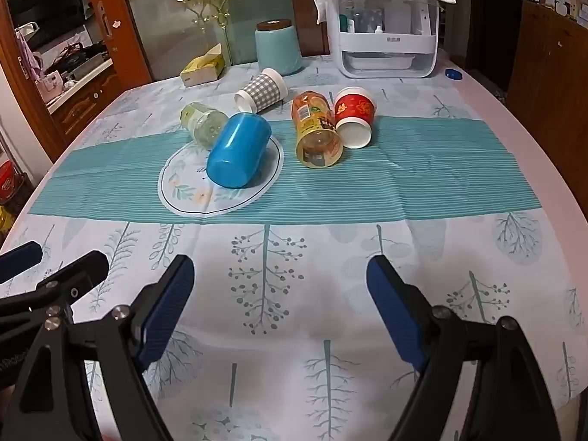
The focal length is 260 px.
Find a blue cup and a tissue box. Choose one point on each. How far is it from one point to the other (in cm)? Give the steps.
Blue cup: pixel (235, 157), depth ~ 32.6 cm
Tissue box: pixel (206, 68), depth ~ 64.1 cm
Difference across the image ~ 31.7 cm
Depth difference = 64.1 - 32.6 = 31.5 cm
Total distance = sqrt(difference across the image**2 + depth difference**2) = sqrt(31.7**2 + 31.5**2) = 44.7 cm
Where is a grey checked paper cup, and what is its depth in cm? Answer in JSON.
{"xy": [266, 89], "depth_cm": 46.5}
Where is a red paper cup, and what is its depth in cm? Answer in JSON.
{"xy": [354, 104], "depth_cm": 36.2}
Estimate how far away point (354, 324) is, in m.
0.21
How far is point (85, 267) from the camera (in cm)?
11.2
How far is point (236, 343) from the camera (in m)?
0.21
